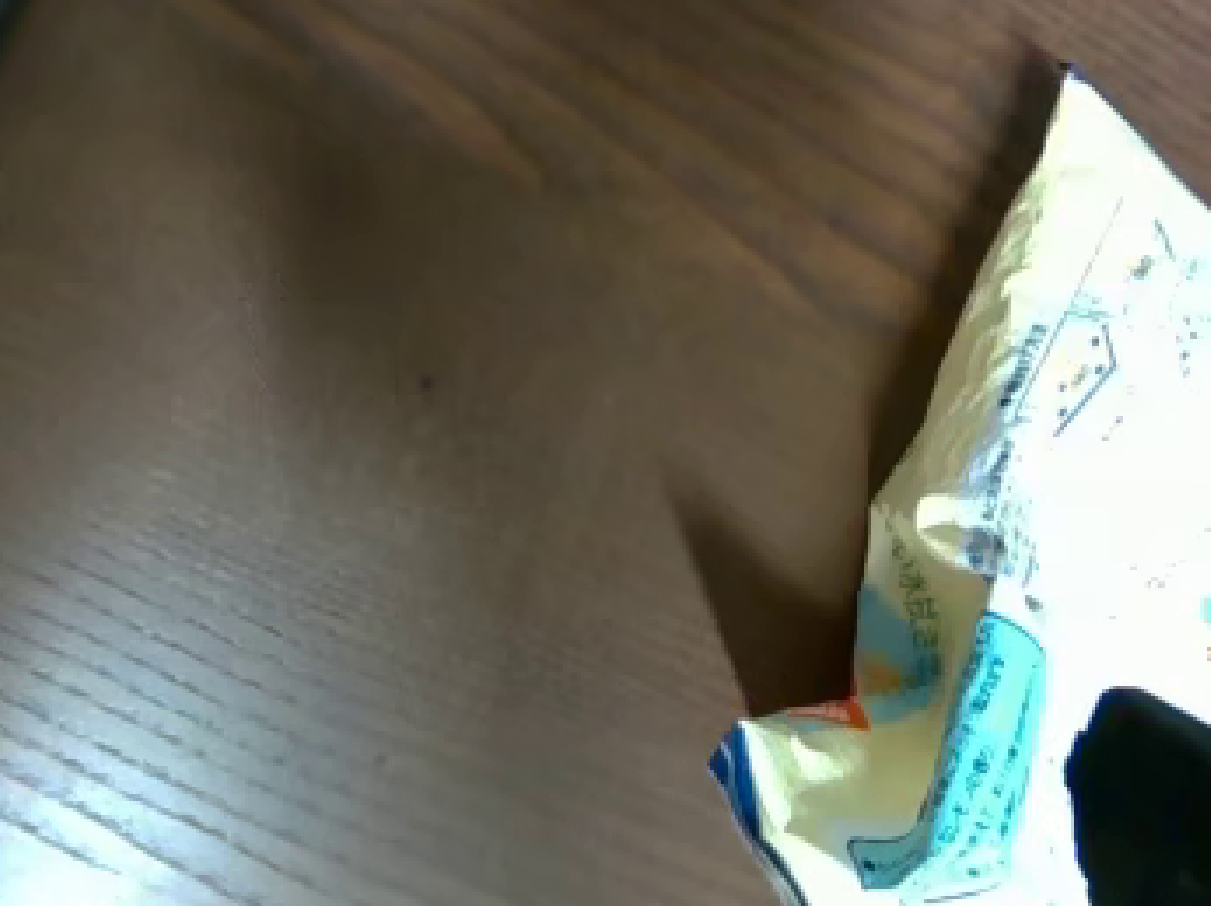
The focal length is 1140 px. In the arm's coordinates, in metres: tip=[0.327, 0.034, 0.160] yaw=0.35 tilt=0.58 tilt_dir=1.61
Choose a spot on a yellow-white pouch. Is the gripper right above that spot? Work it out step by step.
Yellow-white pouch: pixel (1156, 446)
Spot straight below the gripper: (366, 566)
Offset right in the picture ~ 0.169 m
Offset up in the picture ~ 0.029 m
Picture right, in the arm's axes = (cos(yaw), sin(yaw)) = (cos(0.35), sin(0.35)) = (0.939, 0.343)
Picture up, in the arm's axes = (-sin(yaw), cos(yaw)) = (-0.343, 0.939)
Move = offset right * picture right + offset up * picture up = 0.169 * (0.939, 0.343) + 0.029 * (-0.343, 0.939) = (0.149, 0.085) m
New position = tip + move = (0.327, 0.034) + (0.149, 0.085) = (0.476, 0.119) m
Distance to move = sqrt(0.149**2 + 0.085**2) = 0.172 m
Lined up (within 0.02 m)? 0.172 >= 0.02, so no
